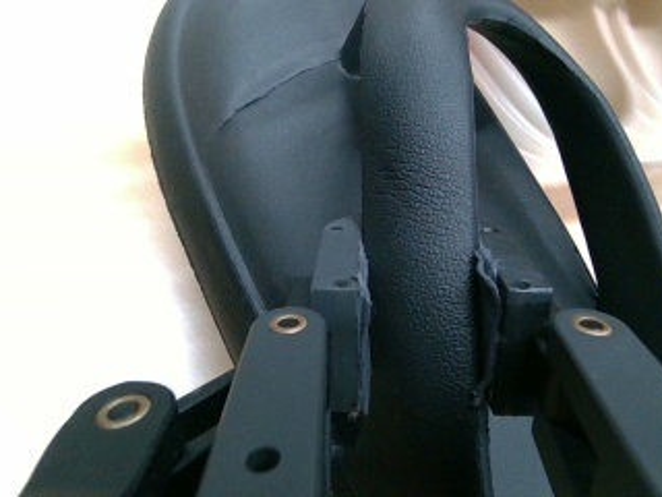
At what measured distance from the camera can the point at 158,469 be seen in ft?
0.177

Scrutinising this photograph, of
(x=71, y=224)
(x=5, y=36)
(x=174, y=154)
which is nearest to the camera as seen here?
(x=174, y=154)

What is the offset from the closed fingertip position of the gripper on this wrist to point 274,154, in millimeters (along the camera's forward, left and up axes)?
(17, 34, 28)

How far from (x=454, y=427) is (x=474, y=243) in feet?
0.109

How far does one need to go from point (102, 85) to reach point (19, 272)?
9.3 cm

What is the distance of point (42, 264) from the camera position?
178mm

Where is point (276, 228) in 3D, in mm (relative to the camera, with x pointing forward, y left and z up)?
(114, 13, 5)

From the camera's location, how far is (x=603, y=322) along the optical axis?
66mm

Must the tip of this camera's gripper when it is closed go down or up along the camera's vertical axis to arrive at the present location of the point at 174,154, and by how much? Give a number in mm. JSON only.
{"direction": "up", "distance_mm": 23}

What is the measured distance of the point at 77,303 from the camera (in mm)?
176

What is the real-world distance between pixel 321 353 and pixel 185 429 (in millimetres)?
23

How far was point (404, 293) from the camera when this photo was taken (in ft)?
0.262

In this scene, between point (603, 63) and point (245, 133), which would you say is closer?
point (245, 133)

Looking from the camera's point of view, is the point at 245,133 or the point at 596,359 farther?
the point at 245,133

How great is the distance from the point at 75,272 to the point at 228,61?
0.345ft

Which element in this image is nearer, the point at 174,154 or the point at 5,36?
the point at 174,154

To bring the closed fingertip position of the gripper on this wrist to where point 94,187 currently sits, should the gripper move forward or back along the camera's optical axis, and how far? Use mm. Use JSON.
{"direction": "forward", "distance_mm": 84}

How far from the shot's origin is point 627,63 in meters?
0.234

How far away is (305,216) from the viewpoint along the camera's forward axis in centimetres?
12.1

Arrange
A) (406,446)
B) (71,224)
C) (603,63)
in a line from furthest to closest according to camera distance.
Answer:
(603,63) → (71,224) → (406,446)

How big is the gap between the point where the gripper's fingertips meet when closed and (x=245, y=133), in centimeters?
5.5

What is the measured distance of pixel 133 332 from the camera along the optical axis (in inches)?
6.94

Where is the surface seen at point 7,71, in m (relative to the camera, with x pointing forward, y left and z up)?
(0.205, 0.139, 0.077)

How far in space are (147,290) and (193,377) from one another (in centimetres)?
3.9

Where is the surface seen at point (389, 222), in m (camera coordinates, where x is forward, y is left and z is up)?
(0.081, -0.011, 0.005)

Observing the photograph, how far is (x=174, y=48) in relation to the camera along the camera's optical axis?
0.118 m

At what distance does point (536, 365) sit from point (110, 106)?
0.210 m
